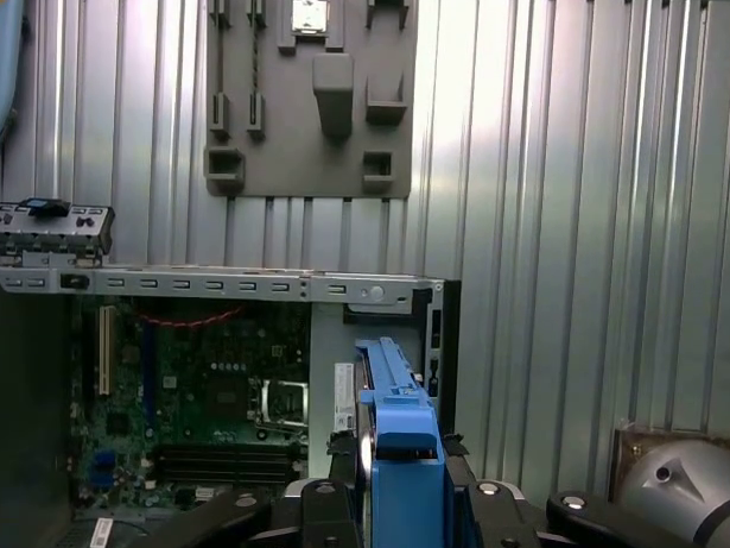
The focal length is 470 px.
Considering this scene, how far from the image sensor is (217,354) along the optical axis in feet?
1.52

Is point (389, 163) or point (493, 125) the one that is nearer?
point (389, 163)

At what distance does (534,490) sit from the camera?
1.624 feet

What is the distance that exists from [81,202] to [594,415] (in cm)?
57.8

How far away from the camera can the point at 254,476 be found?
0.46 m

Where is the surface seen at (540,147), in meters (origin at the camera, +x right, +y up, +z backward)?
(0.182, 0.130, -0.489)

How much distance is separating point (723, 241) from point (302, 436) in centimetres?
48.7

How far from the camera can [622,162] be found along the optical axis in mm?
492

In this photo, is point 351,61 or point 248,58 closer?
point 351,61

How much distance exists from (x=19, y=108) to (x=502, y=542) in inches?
22.62

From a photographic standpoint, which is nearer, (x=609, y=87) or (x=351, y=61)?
(x=351, y=61)

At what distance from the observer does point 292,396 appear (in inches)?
18.29

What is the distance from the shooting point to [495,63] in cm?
48.6

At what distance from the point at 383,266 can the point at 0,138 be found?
0.40 metres

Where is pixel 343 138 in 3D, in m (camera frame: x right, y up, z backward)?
(-0.022, 0.136, -0.475)

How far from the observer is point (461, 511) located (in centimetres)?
12.0

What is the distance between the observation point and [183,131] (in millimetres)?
476

